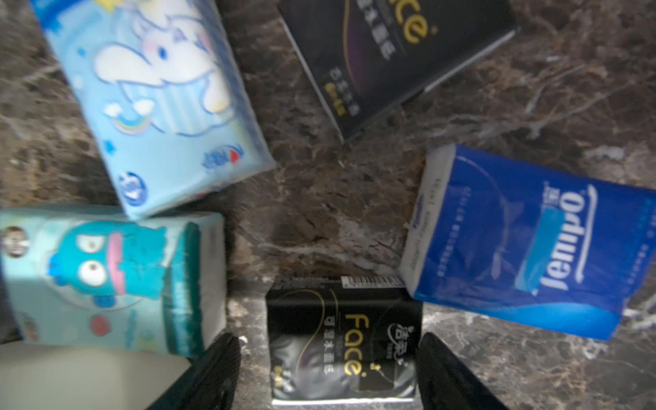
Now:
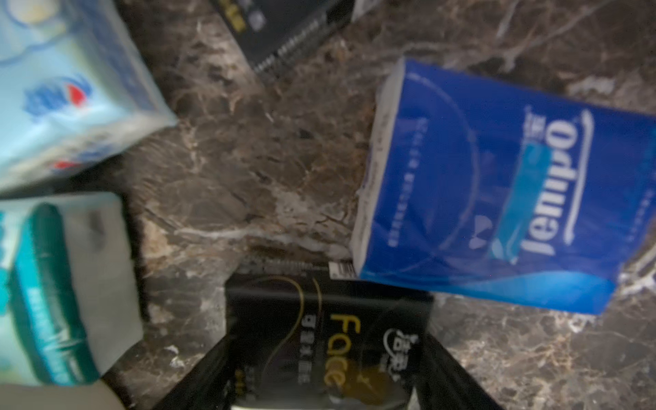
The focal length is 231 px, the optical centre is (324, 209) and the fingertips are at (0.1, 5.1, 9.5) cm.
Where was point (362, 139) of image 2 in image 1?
[412, 184]
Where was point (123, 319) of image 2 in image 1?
[216, 310]
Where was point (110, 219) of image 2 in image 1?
[218, 233]
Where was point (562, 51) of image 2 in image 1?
[579, 125]
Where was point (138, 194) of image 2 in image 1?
[235, 215]
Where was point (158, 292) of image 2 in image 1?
[239, 291]
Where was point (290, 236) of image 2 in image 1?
[347, 255]
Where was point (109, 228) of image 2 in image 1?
[217, 240]
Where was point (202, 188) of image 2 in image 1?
[284, 213]
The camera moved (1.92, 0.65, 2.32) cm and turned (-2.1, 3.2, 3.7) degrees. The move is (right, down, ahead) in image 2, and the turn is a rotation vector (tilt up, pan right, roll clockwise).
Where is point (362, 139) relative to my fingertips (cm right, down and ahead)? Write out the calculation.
In image 1: (412, 184)
Lens distortion: small
Corrected for the turn = (412, 184) rotated by (2.1, -3.2, -3.7) degrees = (396, 171)
Disparity in x = 396 - 362 = 34 px
Pixels from centre = 396 - 324 = 72 px
Depth = (focal length * move right - pixels from centre * move ahead) / disparity = (231 * 1.92 - 72 * 2.32) / 34 = (443.52 - 167.04) / 34 = 276.48 / 34 = 8.1 cm
Right of the camera ≈ 1.3 cm
Down from the camera ≈ -2.3 cm
Offset = (right, down, depth) - fingertips = (1.3, -2.3, 8.1) - (0.1, 5.1, 9.5) = (1.2, -7.4, -1.4) cm
Between the fingers? no
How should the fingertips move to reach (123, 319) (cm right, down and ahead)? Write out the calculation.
In image 1: (216, 310)
Lens distortion: small
Corrected for the turn = (216, 310) rotated by (2.1, -3.2, -3.7) degrees = (208, 310)
Disparity in x = 208 - 123 = 85 px
Pixels from centre = 208 - 324 = -116 px
Depth = (focal length * move right - pixels from centre * move ahead) / disparity = (231 * 1.92 - (-116) * 2.32) / 85 = (443.52 - (-269.12)) / 85 = 712.64 / 85 = 8.4 cm
Right of the camera ≈ -7.3 cm
Down from the camera ≈ 3.8 cm
Offset = (right, down, depth) - fingertips = (-7.3, 3.8, 8.4) - (0.1, 5.1, 9.5) = (-7.4, -1.3, -1.1) cm
Between the fingers? no
